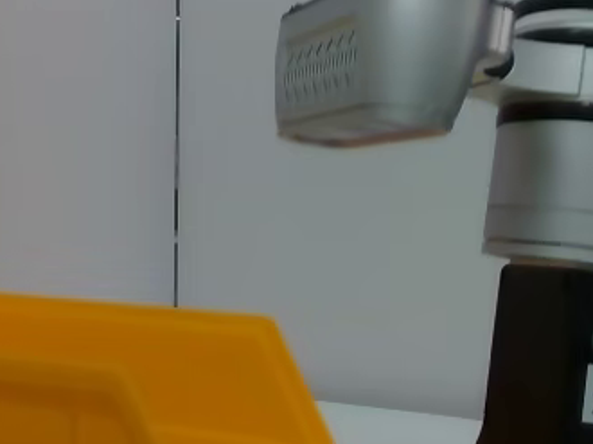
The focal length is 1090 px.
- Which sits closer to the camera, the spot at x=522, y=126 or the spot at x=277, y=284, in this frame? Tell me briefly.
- The closer one is the spot at x=522, y=126.
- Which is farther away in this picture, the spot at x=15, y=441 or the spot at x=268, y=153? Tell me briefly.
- the spot at x=268, y=153
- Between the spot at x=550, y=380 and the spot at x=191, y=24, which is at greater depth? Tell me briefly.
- My answer is the spot at x=191, y=24.
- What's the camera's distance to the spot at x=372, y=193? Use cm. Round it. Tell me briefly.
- 87 centimeters.
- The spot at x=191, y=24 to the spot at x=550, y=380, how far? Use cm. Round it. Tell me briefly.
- Looks like 65 centimeters.
